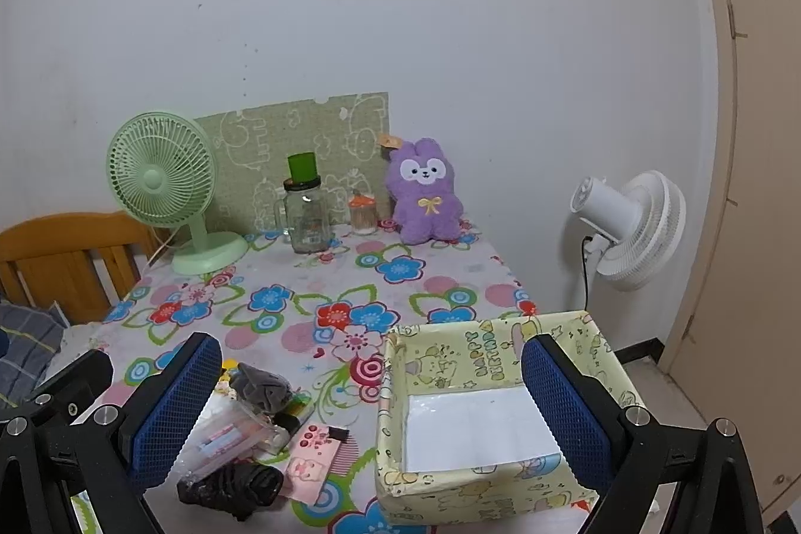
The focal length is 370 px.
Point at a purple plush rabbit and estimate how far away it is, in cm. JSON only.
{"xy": [427, 210], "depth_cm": 67.6}
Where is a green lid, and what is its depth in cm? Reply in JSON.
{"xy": [302, 165], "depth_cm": 64.5}
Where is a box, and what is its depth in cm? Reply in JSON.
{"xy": [451, 392], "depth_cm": 33.4}
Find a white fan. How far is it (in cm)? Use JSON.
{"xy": [635, 220], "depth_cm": 64.3}
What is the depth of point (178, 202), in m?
0.57
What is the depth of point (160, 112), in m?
0.51
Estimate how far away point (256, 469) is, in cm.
23.7
